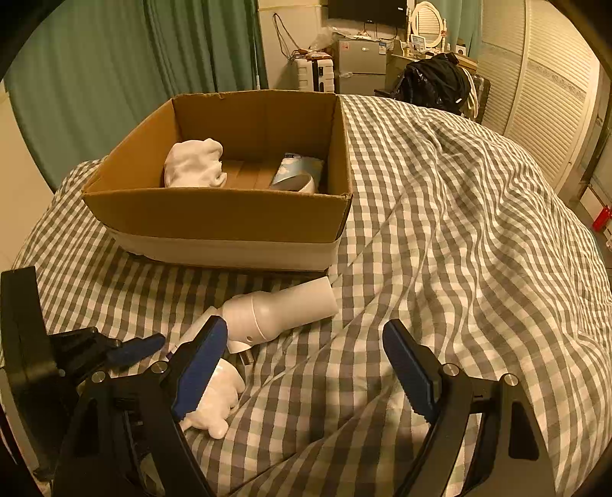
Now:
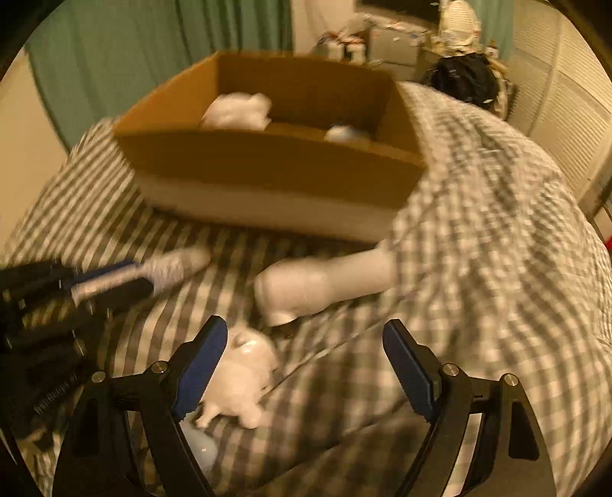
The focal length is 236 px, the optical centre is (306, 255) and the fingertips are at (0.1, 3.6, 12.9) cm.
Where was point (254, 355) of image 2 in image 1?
[221, 378]
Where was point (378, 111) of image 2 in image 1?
[329, 136]
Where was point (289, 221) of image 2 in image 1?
[241, 261]
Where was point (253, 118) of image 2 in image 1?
[207, 161]
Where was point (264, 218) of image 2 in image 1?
[220, 260]
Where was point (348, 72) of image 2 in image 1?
[295, 102]
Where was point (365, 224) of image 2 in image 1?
[309, 257]
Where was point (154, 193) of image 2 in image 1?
[126, 243]
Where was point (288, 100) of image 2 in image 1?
[243, 137]
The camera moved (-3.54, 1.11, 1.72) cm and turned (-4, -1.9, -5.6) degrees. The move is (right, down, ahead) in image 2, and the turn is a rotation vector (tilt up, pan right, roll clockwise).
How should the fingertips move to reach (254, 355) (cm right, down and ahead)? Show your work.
Same point in image 1: (221, 378)
Lens distortion: too large to triangulate
Depth ≈ 14.5 cm
Right of the camera ≈ -3.4 cm
Down from the camera ≈ 6.7 cm
From the fingertips = (right, down, depth) - fingertips = (-3.4, 6.7, 14.5) - (0.1, 3.6, 12.9) = (-3.5, 3.1, 1.6) cm
Between the fingers? no
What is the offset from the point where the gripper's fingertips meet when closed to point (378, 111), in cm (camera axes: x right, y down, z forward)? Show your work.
Same point in image 1: (329, 136)
Lens distortion: too large to triangulate
Depth ≈ 24.0 cm
Right of the camera ≈ 8.8 cm
Down from the camera ≈ -17.8 cm
From the fingertips = (right, down, depth) - fingertips = (8.8, -17.8, 24.0) - (0.1, 3.6, 12.9) = (8.7, -21.4, 11.1) cm
Between the fingers? no
